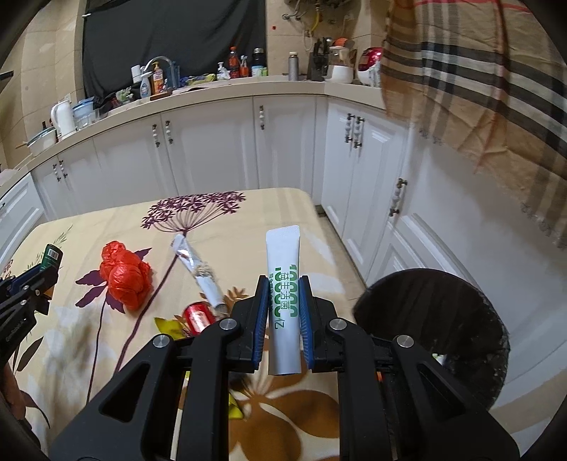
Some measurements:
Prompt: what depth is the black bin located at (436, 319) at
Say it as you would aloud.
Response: Two hundred ninety millimetres.

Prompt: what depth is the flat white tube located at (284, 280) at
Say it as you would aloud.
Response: One hundred eighteen millimetres.

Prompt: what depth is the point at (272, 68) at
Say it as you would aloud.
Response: One thousand one hundred eighty-eight millimetres.

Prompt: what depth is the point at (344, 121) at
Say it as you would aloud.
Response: Seven hundred eighty-seven millimetres.

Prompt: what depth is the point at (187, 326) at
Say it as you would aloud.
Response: One hundred sixty millimetres.

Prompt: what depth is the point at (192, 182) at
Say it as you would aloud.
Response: One thousand thirty-nine millimetres.

